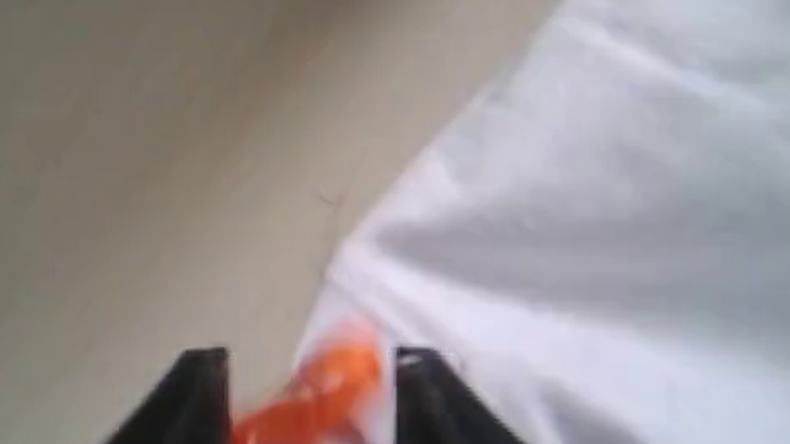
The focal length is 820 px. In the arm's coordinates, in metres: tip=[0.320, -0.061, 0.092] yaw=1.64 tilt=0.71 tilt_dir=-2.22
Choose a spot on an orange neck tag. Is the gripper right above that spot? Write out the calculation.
Orange neck tag: pixel (310, 413)
Going straight down, the gripper lands at: (551, 343)
Error right in the image ≈ -0.077 m
Error up in the image ≈ -0.027 m
Image right, in the arm's axes = (cos(yaw), sin(yaw)) = (cos(1.64), sin(1.64)) = (-0.069, 0.998)
Image up, in the arm's axes = (-sin(yaw), cos(yaw)) = (-0.998, -0.069)
Move = error right × image right + error up × image up = -0.077 × (-0.069, 0.998) + (-0.027) × (-0.998, -0.069) = (0.032, -0.075) m
Goal = tip + move = (0.320, -0.061) + (0.032, -0.075) = (0.352, -0.136) m
Distance to move = √(0.032² + (-0.075)²) = 0.082 m
Lined up (within 0.02 m)? 0.082 ≥ 0.02, so no
